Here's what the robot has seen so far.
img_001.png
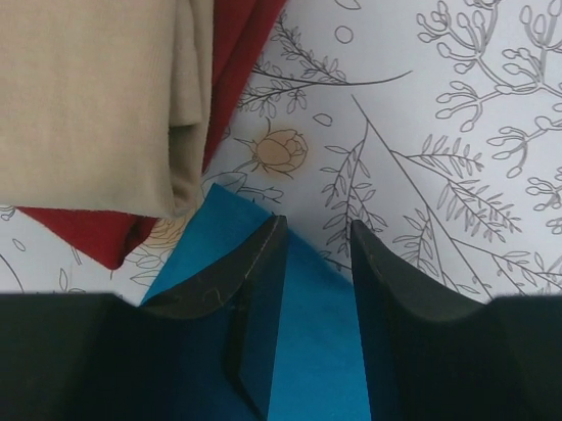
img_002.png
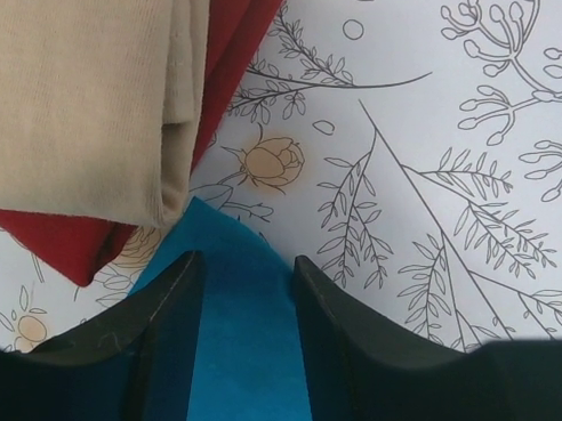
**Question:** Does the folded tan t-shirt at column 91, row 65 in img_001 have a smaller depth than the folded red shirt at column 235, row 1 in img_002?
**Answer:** yes

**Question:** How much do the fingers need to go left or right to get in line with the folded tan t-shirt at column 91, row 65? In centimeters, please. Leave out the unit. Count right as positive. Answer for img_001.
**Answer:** -5.6

